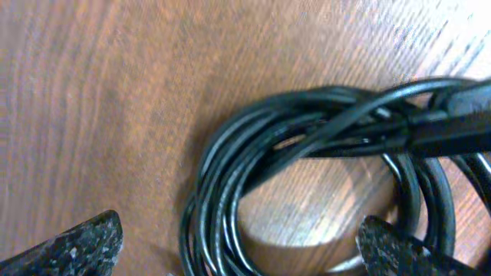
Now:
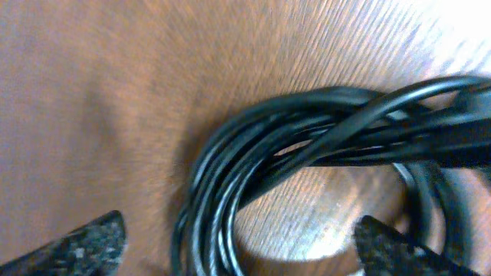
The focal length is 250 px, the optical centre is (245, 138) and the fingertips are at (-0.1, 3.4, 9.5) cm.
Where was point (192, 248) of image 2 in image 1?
[199, 232]
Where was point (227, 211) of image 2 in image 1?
[231, 198]
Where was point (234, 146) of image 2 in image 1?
[238, 139]
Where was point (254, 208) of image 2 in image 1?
[256, 196]
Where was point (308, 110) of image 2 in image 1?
[304, 107]
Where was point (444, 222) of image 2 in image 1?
[427, 213]
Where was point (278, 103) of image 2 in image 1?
[279, 101]
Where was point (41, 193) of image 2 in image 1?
[63, 181]
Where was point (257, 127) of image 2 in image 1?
[259, 122]
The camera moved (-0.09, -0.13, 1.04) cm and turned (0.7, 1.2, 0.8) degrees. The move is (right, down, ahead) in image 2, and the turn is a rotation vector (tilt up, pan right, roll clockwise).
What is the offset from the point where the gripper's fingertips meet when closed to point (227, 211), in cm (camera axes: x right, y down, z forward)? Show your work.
In image 1: (231, 198)
Lens distortion: small
Without the rotation = (231, 198) rotated by (-0.7, -1.2, -0.8) degrees = (227, 202)
Parallax in y = 202 - 211 = -9 px, too small to triangulate
Depth ≈ 10.4 cm
Right of the camera = (x - centre x) * depth / focal length = (227 - 245) * 10.4 / 250 = -0.7 cm
Down from the camera = (y - centre y) * depth / focal length = (211 - 138) * 10.4 / 250 = 3.0 cm
Offset = (right, down, depth) - fingertips = (-0.7, 3.0, 10.4) - (-0.1, 3.4, 9.5) = (-0.6, -0.4, 0.9) cm
Would the fingertips close on that exact spot? maybe
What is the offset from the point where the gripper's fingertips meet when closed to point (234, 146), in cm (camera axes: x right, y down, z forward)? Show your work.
In image 1: (238, 139)
Lens distortion: small
Without the rotation = (238, 139) rotated by (-0.7, -1.2, -0.8) degrees = (233, 142)
Parallax in y = 142 - 146 = -4 px, too small to triangulate
Depth ≈ 9.9 cm
Right of the camera = (x - centre x) * depth / focal length = (234 - 245) * 9.9 / 250 = -0.4 cm
Down from the camera = (y - centre y) * depth / focal length = (146 - 138) * 9.9 / 250 = 0.3 cm
Offset = (right, down, depth) - fingertips = (-0.4, 0.3, 9.9) - (-0.1, 3.4, 9.5) = (-0.3, -3.1, 0.4) cm
Would the fingertips close on that exact spot? no
